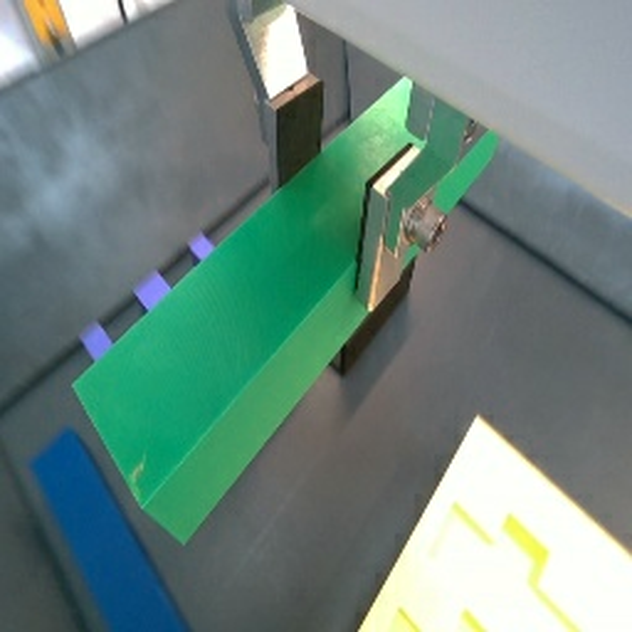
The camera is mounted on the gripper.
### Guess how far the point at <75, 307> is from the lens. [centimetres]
Approximately 41.7cm

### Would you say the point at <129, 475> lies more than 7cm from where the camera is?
Yes

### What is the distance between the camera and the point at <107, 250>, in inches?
Approximately 17.0in

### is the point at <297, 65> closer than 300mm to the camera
Yes

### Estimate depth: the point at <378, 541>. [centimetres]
Approximately 33.1cm

